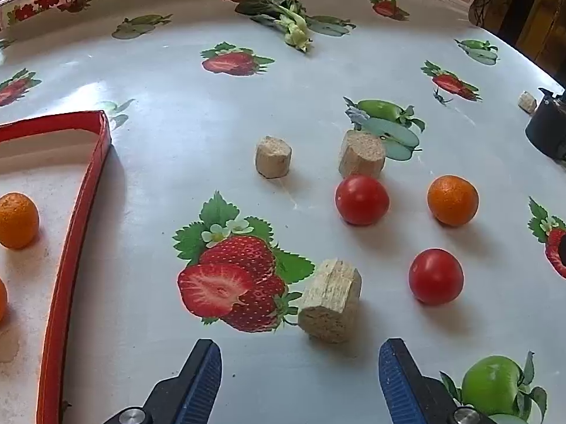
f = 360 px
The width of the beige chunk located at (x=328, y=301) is 3 cm.
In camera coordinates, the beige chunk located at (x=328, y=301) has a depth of 17 cm.
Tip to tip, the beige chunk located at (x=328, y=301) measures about 4 cm.
